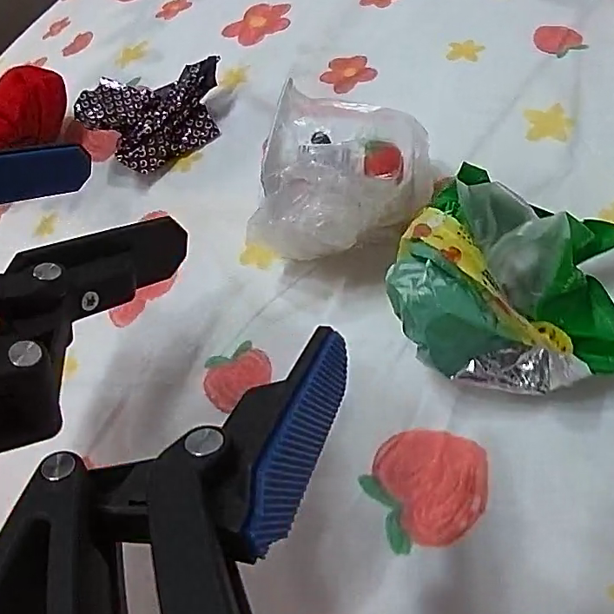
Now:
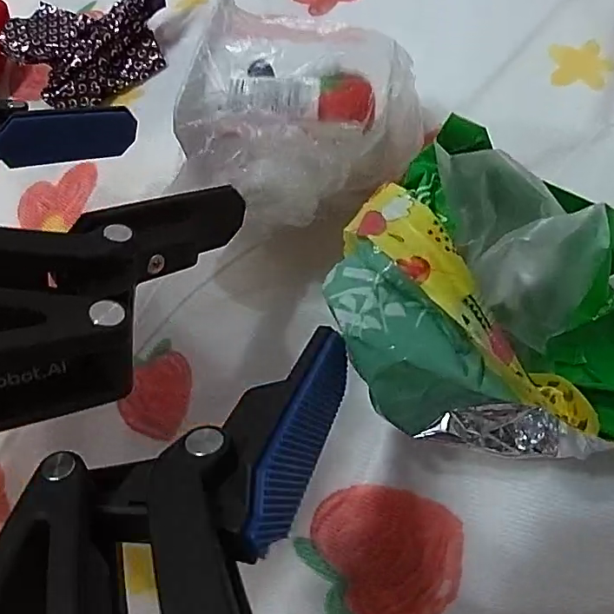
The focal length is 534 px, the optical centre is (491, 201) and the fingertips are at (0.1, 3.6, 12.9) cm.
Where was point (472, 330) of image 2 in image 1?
[489, 289]
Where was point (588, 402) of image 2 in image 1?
[569, 341]
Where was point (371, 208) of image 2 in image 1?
[418, 222]
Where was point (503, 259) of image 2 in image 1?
[504, 250]
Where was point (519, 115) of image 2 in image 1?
[507, 162]
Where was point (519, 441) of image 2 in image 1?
[523, 378]
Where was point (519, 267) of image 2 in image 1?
[514, 256]
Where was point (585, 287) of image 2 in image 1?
[557, 266]
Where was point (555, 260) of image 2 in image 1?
[537, 249]
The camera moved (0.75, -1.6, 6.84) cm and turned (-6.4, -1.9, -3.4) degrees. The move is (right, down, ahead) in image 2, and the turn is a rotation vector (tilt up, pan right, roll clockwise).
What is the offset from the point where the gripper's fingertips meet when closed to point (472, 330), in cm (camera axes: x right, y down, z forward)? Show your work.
Same point in image 1: (489, 289)
Lens distortion: small
Corrected for the turn = (489, 289) rotated by (6.4, 1.9, 3.4) degrees = (503, 229)
Disparity in y = 229 − 330 = -101 px
Pixels from centre = 229 − 201 = 28 px
Depth = (focal length × move down − pixels from centre × move ahead) ÷ disparity = (534 × (-1.6) − 28 × 6.84) ÷ (-101) = (-854.4 − 191.52) ÷ (-101) = -1045.92 ÷ (-101) = 10.4 cm
Right of the camera = (x − centre x) × depth ÷ focal length = (472 − 491) × 10.4 ÷ 534 = -0.4 cm
Down from the camera = (y − centre y) × depth ÷ focal length = (330 − 201) × 10.4 ÷ 534 = 2.5 cm
Offset = (right, down, depth) − fingertips = (-0.4, 2.5, 10.4) − (0.1, 3.6, 12.9) = (-0.5, -1.1, -2.5) cm
If I closed now, would that point be between the fingertips? maybe
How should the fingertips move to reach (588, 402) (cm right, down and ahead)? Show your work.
Same point in image 1: (569, 341)
Lens distortion: large, but it has little effect on this depth
Corrected for the turn = (569, 341) rotated by (6.4, 1.9, 3.4) degrees = (579, 284)
Disparity in y = 284 − 402 = -118 px
Pixels from centre = 284 − 201 = 83 px
Depth = (focal length × move down − pixels from centre × move ahead) ÷ disparity = (534 × (-1.6) − 83 × 6.84) ÷ (-118) = (-854.4 − 567.72) ÷ (-118) = -1422.12 ÷ (-118) = 12.1 cm
Right of the camera ≈ 2.3 cm
Down from the camera ≈ 4.8 cm
Offset = (right, down, depth) − fingertips = (2.3, 4.8, 12.1) − (0.1, 3.6, 12.9) = (2.2, 1.2, -0.8) cm
If I closed now, would that point be between the fingertips? maybe
